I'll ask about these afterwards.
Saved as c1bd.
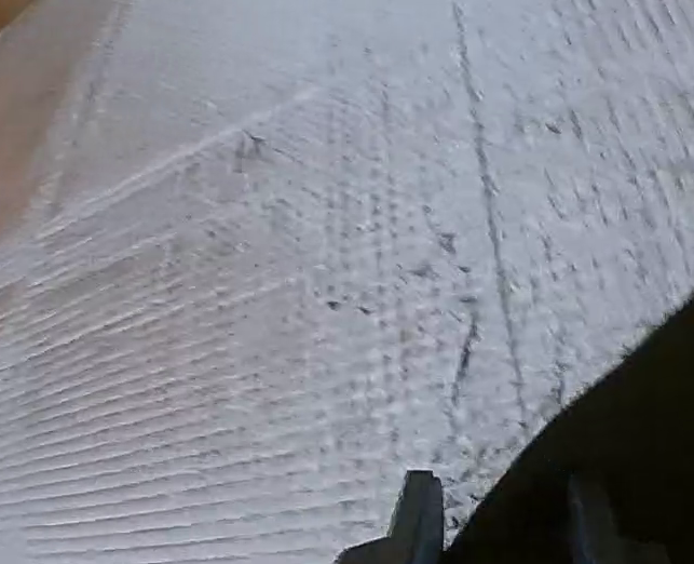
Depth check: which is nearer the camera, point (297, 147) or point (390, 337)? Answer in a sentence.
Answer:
Between point (390, 337) and point (297, 147), the nearer to the camera turns out to be point (390, 337).
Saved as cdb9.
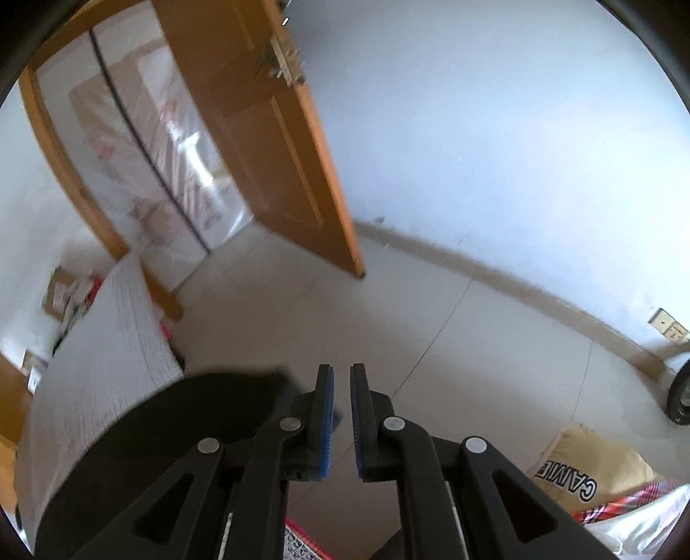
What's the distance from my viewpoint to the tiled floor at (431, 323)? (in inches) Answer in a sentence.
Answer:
The scene depth at the tiled floor at (431, 323) is 37.9 inches.
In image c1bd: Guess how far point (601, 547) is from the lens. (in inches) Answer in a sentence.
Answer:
The z-distance from the camera to point (601, 547) is 3.4 inches.
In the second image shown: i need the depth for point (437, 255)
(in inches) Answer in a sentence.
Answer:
As far as I can tell, point (437, 255) is 43.3 inches from the camera.
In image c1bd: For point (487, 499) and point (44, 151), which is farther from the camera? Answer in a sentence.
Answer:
Between point (44, 151) and point (487, 499), the one that lies farther from the camera is point (44, 151).
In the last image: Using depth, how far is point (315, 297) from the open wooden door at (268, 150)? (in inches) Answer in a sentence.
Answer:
The distance separating point (315, 297) and the open wooden door at (268, 150) is roughly 27.4 inches.
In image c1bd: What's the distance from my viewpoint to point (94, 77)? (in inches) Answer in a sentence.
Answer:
Measured from the camera, point (94, 77) is 12.9 inches away.
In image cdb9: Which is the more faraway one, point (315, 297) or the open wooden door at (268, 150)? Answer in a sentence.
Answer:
Comparing point (315, 297) with the open wooden door at (268, 150), the object at greater depth is point (315, 297).
